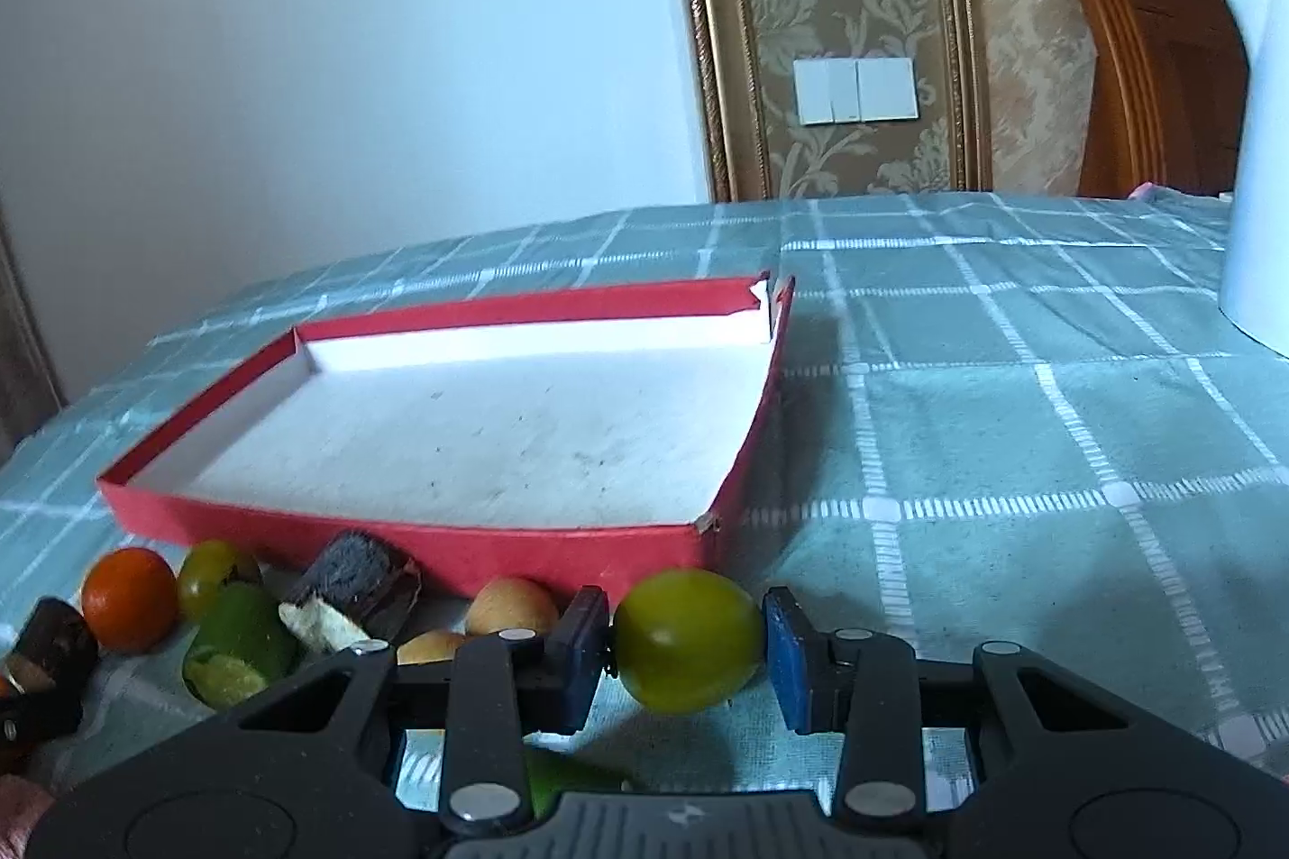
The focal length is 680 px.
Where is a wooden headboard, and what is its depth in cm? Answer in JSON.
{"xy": [1168, 95], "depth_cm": 74.9}
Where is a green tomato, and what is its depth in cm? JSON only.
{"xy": [688, 628], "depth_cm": 11.4}
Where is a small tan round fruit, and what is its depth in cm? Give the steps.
Location: (507, 604)
Endpoints: (469, 606), (554, 605)
Size in the image = sqrt((554 - 469)^2 + (606 - 605)^2) = 85 px
Actual size ≈ 2.3 cm
Depth = focal length * actual size / size in the image = 680 * 2.3 / 85 = 18.4 cm
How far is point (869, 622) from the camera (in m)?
0.175
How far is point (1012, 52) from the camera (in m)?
0.815
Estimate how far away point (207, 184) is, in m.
0.777
